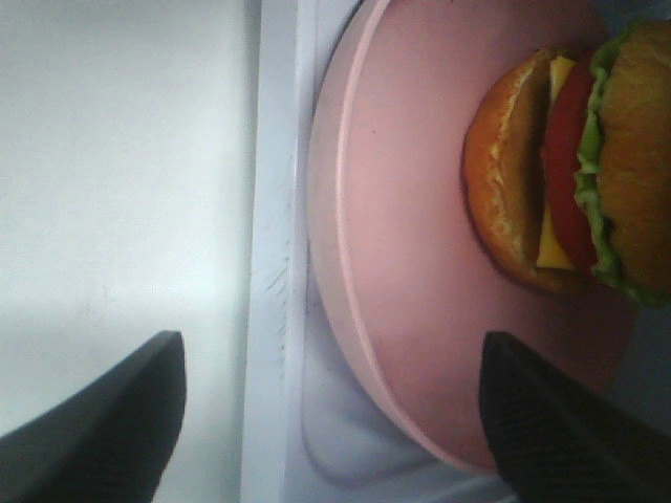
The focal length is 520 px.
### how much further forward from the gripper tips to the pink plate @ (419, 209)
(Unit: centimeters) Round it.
10 centimeters

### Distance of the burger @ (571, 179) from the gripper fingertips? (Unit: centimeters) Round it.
13 centimeters

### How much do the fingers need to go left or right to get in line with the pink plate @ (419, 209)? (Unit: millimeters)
37 millimeters right

